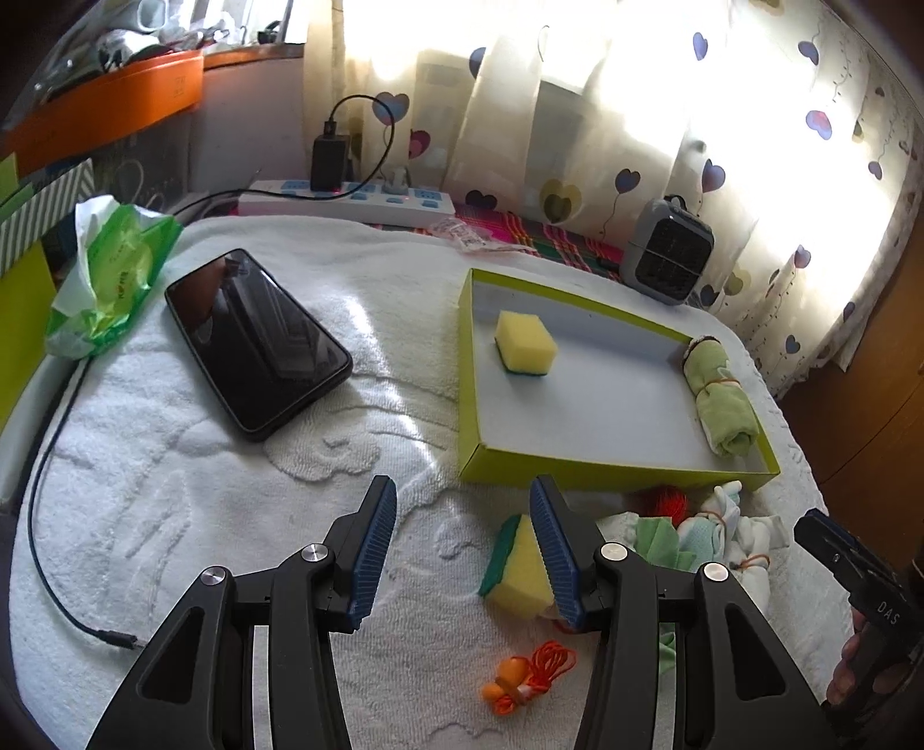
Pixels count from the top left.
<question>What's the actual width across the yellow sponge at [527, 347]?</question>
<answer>3.9 centimetres</answer>
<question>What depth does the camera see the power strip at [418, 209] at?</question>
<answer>35.3 centimetres</answer>
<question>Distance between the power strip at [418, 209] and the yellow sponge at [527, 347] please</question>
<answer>24.3 centimetres</answer>
